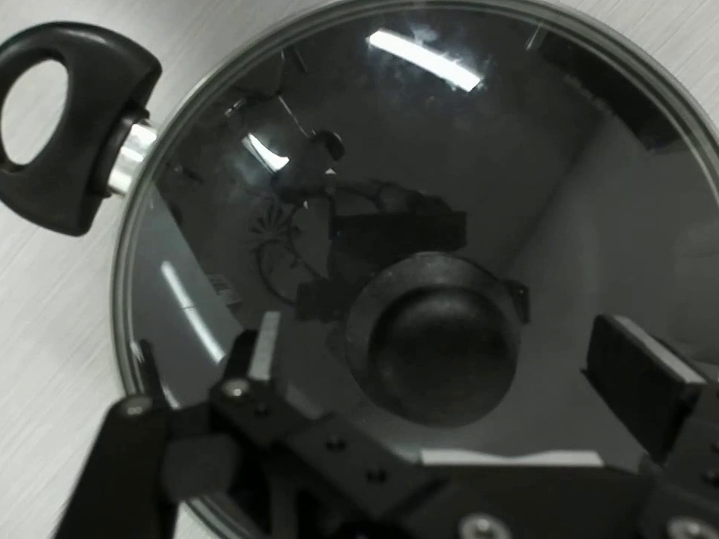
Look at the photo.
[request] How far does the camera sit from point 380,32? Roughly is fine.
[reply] Approximately 201 mm
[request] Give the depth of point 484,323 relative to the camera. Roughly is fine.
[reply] Approximately 159 mm
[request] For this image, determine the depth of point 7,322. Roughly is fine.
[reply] Approximately 321 mm
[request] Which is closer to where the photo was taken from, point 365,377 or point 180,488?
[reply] Point 180,488
